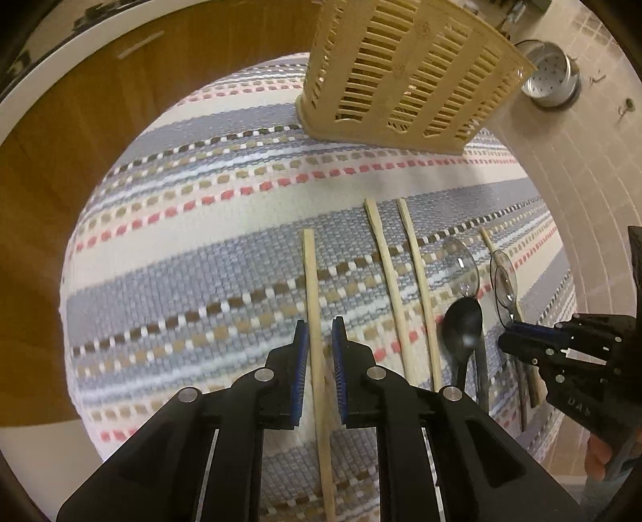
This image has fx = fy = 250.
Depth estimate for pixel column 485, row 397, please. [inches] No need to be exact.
about 5 in

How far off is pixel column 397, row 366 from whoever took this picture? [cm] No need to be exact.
about 14 cm

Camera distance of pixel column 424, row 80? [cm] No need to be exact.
about 13 cm

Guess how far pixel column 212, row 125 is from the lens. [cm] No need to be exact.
about 17 cm

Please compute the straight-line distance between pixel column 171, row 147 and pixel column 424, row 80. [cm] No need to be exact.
about 20 cm

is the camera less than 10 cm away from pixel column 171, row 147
nope

